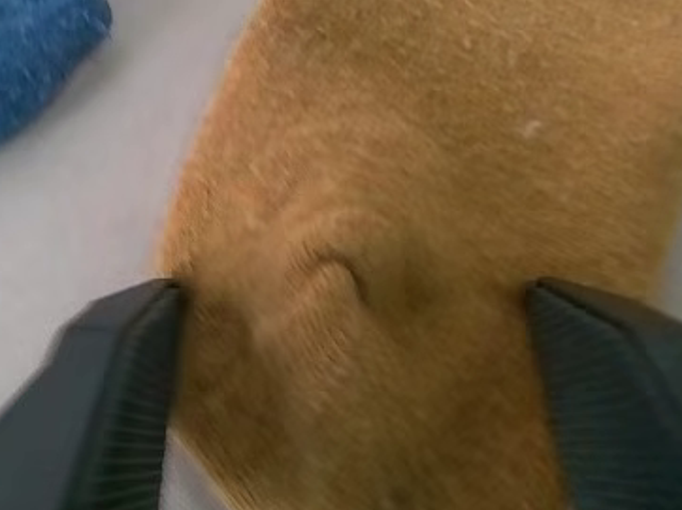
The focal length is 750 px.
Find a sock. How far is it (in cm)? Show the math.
Pixel: (507, 29)
Edges: (255, 16), (672, 228)
Apparent size = √((672 − 255)² + (228 − 16)²) = 468 px
Actual size ≈ 7.0 cm
Distance from the camera = focal length × actual size / apparent size = 750 × 7.0 / 468 = 11.2 cm
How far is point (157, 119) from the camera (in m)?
0.114
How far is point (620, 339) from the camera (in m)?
0.077
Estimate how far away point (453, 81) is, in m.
0.112
